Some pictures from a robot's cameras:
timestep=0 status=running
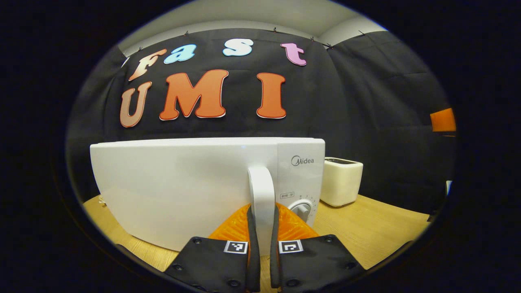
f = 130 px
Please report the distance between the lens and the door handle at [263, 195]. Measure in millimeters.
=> ~113 mm
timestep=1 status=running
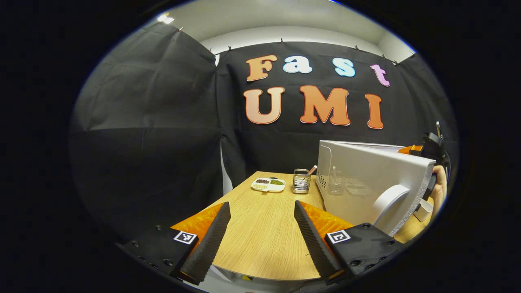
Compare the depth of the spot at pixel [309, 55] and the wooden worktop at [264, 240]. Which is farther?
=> the spot at pixel [309, 55]
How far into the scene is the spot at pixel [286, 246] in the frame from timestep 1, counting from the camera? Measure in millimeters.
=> ~216 mm
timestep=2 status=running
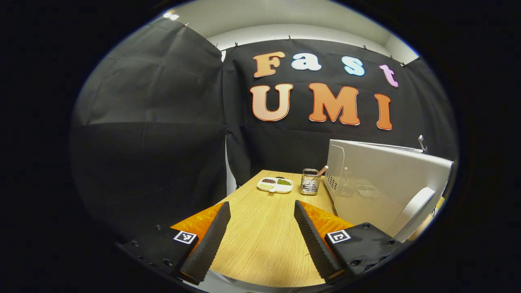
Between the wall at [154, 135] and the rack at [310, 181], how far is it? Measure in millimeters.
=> ~751 mm
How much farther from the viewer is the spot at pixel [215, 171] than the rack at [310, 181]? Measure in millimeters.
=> ~371 mm
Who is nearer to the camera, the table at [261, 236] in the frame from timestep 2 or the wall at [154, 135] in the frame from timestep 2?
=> the table
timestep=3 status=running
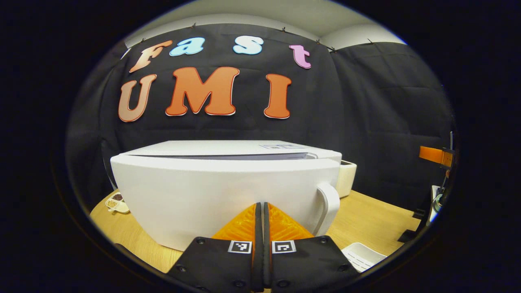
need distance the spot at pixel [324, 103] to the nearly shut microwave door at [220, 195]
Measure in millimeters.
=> ~849 mm
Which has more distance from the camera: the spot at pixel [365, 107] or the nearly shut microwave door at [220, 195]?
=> the spot at pixel [365, 107]
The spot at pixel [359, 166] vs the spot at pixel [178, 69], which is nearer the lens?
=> the spot at pixel [178, 69]
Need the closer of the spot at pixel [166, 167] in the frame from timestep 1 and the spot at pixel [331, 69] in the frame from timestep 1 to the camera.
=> the spot at pixel [166, 167] in the frame from timestep 1
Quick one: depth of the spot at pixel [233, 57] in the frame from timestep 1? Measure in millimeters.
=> ~985 mm
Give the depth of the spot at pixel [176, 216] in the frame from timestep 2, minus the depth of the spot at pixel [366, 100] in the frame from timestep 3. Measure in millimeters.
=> -180 mm
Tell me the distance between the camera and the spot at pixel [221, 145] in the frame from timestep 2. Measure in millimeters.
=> ~943 mm
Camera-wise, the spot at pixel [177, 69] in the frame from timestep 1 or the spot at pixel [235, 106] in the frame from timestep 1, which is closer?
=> the spot at pixel [177, 69] in the frame from timestep 1
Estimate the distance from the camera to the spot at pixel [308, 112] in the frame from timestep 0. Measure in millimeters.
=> ~719 mm
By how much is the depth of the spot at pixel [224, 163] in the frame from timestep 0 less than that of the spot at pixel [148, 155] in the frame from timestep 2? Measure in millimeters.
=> 303 mm
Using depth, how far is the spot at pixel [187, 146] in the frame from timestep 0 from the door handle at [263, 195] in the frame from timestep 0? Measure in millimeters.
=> ~93 mm
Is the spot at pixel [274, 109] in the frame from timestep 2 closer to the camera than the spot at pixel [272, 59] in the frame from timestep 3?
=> no
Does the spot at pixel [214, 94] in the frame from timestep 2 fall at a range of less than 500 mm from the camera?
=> no
